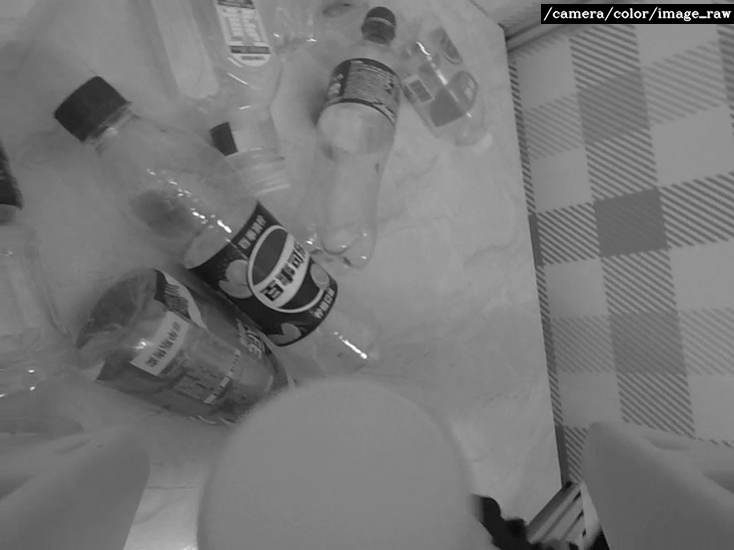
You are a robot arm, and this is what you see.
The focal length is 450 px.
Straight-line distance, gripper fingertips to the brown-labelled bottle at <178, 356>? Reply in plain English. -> The Euclidean distance from the gripper fingertips to the brown-labelled bottle at <178, 356> is 139 mm.
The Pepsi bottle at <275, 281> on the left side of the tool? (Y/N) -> Y
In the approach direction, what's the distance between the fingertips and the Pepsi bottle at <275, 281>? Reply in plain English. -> The Pepsi bottle at <275, 281> lies ahead of the gripper tips, along the gripper axis, by 161 mm.
